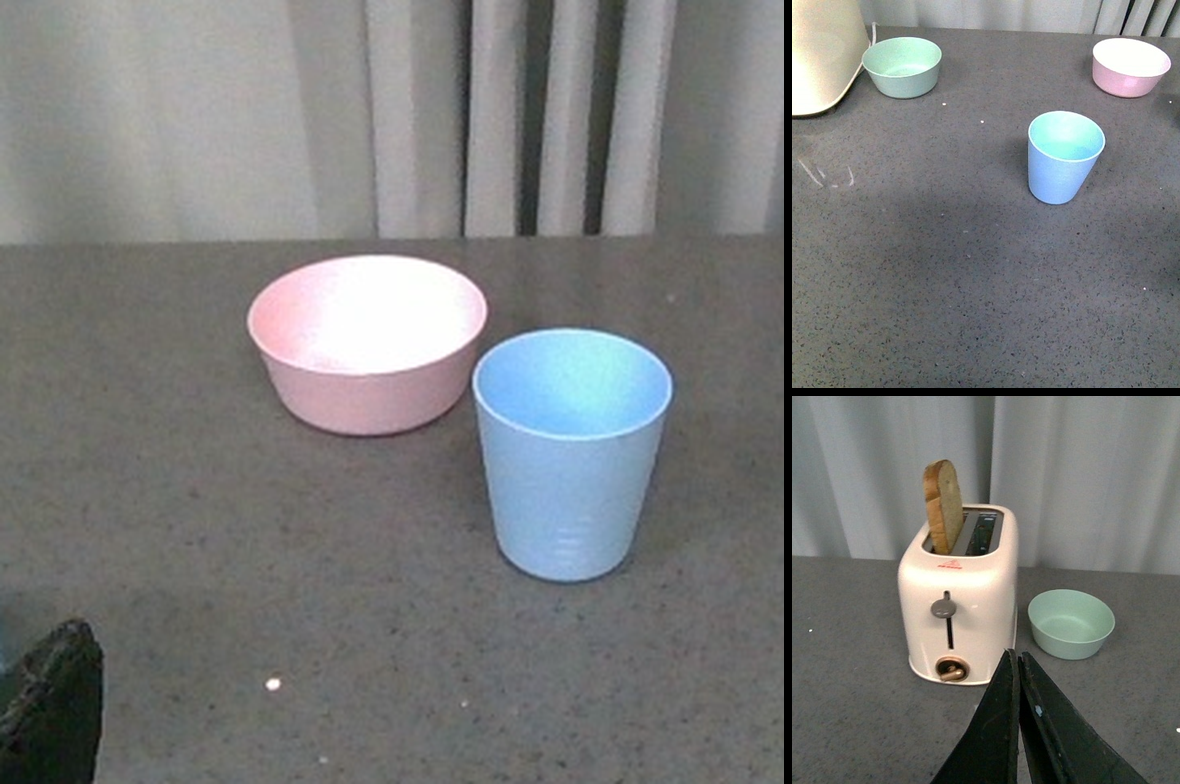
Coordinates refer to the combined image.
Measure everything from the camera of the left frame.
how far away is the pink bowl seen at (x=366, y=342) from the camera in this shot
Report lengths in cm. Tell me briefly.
59.9 centimetres or so.
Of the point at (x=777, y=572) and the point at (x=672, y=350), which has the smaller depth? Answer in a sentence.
The point at (x=777, y=572) sits closer.
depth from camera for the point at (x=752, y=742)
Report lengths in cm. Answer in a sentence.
It's 36.3 centimetres away.
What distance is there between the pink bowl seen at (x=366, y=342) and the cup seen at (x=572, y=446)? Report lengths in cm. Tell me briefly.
Roughly 23.4 centimetres in a straight line.
